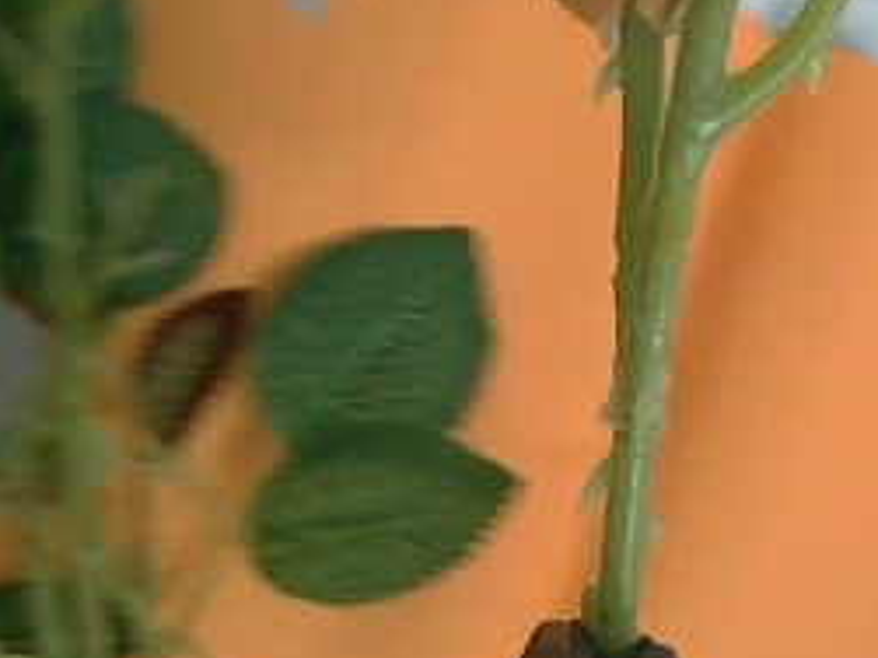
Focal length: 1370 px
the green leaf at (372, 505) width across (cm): 4
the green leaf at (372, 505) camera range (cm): 21
